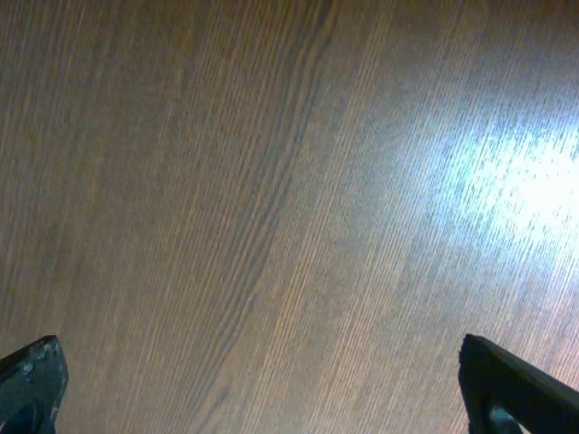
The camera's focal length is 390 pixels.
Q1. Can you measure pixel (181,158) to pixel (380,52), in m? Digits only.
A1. 0.159

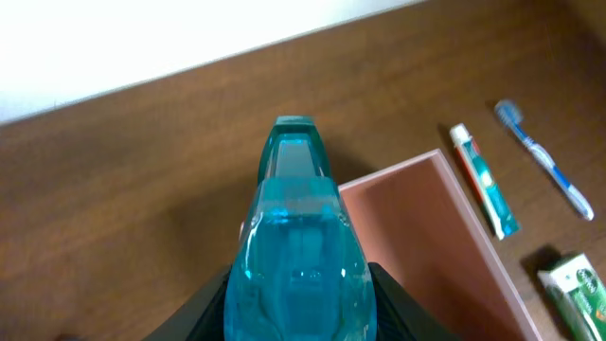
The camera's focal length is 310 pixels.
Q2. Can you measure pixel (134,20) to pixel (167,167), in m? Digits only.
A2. 0.143

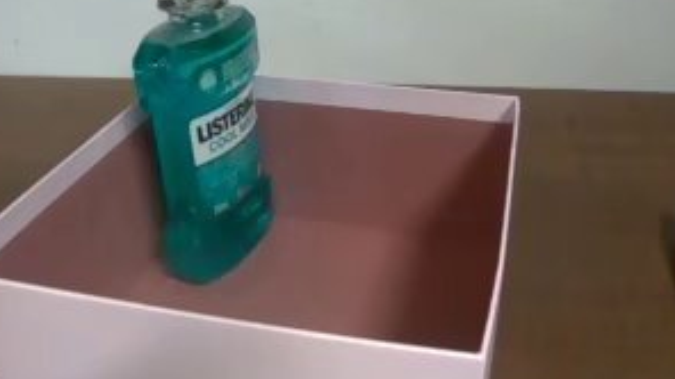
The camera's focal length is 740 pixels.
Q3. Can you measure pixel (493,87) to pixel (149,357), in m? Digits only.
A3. 0.445

